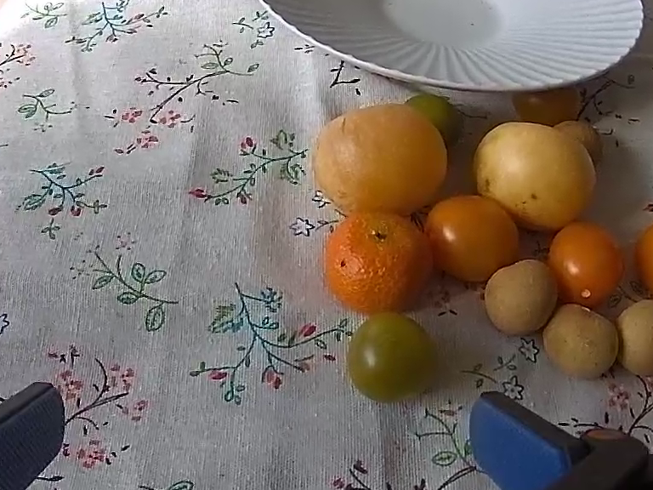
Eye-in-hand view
Input: Which is narrower when measured in real life, the yellow potato-shaped fruit at column 535, row 173 or the small green fruit at column 389, row 356?
Output: small green fruit
Input: Answer down or up: on screen, which way is the yellow potato-shaped fruit at column 535, row 173 from the small green fruit at column 389, row 356?
Output: up
Input: Someone wants to drag the yellow potato-shaped fruit at column 535, row 173 to the small green fruit at column 389, row 356. Do they drag it right or left in the picture?
Output: left
